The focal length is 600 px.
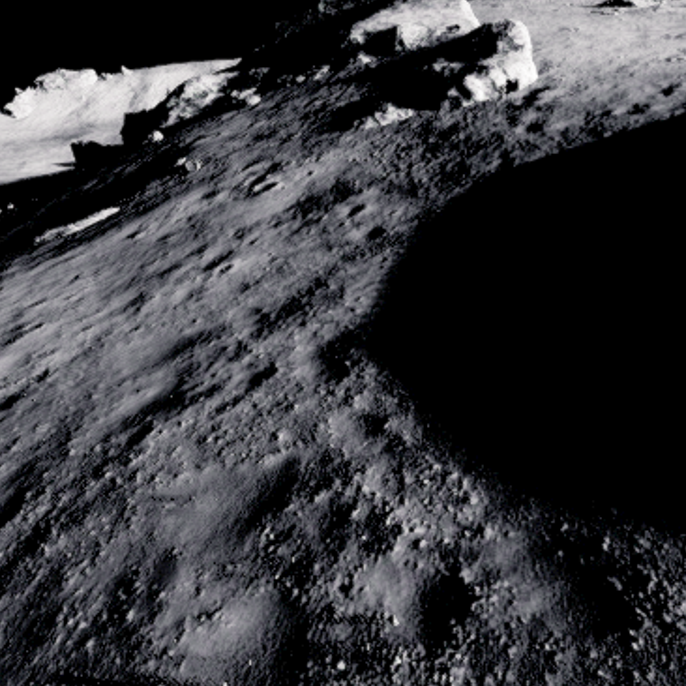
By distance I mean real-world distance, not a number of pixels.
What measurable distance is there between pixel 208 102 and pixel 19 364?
102 ft

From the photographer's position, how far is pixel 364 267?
1127 centimetres

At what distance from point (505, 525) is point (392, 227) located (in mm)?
8700

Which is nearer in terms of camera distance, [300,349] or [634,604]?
[634,604]

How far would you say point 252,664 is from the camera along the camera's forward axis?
456 centimetres

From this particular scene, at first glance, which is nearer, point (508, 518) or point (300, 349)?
point (508, 518)

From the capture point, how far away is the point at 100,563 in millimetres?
5679

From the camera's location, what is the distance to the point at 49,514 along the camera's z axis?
6.42m

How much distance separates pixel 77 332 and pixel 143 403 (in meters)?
3.68

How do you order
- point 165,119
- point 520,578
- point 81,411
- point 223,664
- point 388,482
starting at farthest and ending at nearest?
point 165,119 > point 81,411 > point 388,482 > point 520,578 > point 223,664

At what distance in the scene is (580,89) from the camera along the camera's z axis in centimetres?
2031

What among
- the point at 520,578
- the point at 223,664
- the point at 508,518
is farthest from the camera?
the point at 508,518

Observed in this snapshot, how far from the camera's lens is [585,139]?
51.4ft

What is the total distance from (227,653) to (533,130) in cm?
1653

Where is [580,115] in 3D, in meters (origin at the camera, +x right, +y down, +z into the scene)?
(6.79, -6.73, 17.62)

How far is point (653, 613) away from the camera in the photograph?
4440 millimetres

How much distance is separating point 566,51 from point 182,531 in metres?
27.1

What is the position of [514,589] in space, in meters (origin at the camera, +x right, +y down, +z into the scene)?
(1.20, 1.73, 4.83)

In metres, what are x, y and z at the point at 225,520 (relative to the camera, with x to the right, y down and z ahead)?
(-1.14, 1.63, 5.86)

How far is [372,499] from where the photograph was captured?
5.84 meters

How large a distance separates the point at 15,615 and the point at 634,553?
16.7 feet

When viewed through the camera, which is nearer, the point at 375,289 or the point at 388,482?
the point at 388,482

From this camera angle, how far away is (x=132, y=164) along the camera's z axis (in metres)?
27.6
